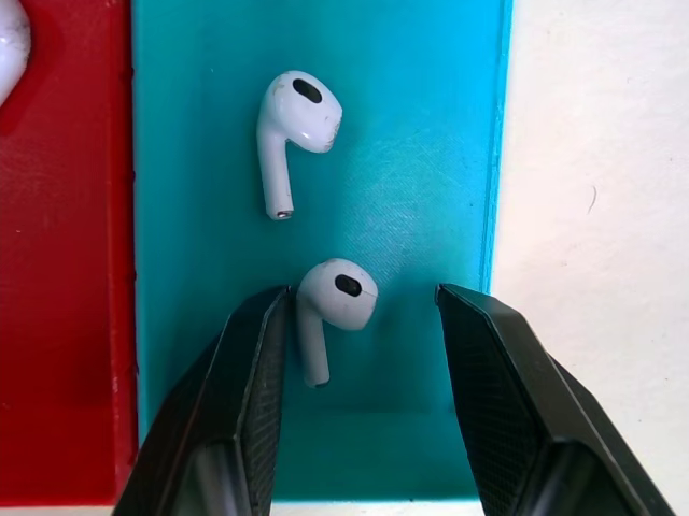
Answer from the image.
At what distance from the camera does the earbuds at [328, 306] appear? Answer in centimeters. The depth is 9.3 centimeters.
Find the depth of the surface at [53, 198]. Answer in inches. Close to 3.3 inches.
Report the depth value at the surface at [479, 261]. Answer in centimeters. The depth is 10.7 centimeters.
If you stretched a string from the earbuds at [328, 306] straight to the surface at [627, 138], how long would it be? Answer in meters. Roughly 0.092 meters in a straight line.
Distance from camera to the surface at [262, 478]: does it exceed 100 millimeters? no
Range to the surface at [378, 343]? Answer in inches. Approximately 4.0 inches.
